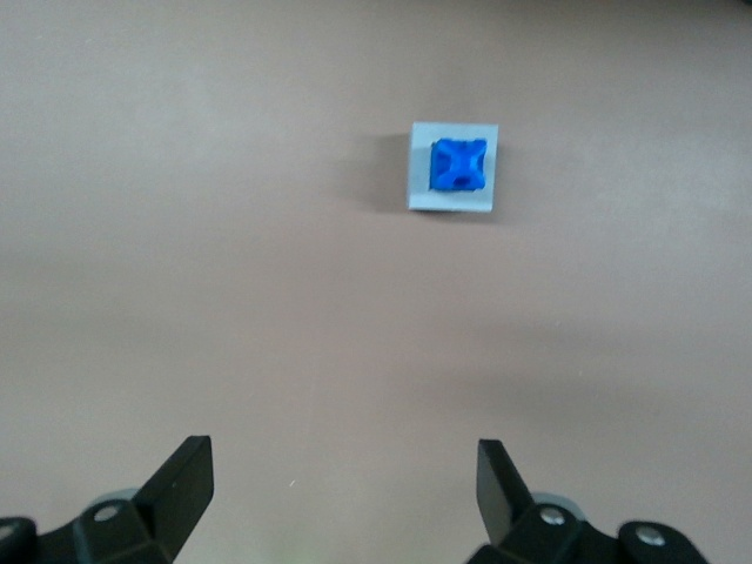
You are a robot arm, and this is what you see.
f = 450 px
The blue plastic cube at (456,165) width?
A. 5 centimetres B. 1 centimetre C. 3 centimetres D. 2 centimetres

A

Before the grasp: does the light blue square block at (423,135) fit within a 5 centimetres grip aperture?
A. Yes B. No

B

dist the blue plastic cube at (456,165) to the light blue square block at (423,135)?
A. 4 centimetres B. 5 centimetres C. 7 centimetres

B

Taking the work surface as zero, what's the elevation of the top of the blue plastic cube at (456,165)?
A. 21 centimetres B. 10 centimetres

B

